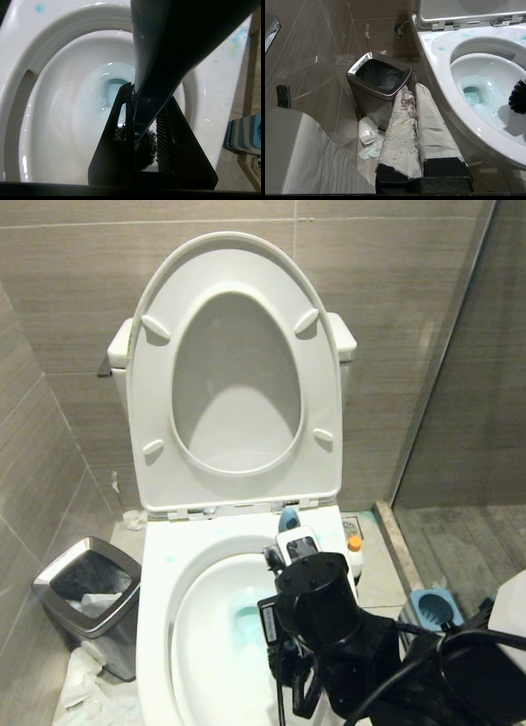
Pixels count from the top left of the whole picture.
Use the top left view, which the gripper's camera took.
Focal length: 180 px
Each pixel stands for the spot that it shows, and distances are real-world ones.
How far would I have to move to get from the spot at pixel (x=236, y=44) to the spot at pixel (x=228, y=136) in a straight line?
Answer: 41.8 cm
Is distance camera to the spot at pixel (x=236, y=44) smaller than 15 cm? Answer yes or no.
Answer: No
If you measured from the camera, how much farther would the spot at pixel (x=228, y=136) be than the spot at pixel (x=260, y=130)?
Answer: 8.8 cm
Quick one: depth of the spot at pixel (x=40, y=31)?
Answer: 27.9 cm
How far is the spot at pixel (x=58, y=124) from where the picture was taken?
Answer: 37.1 cm
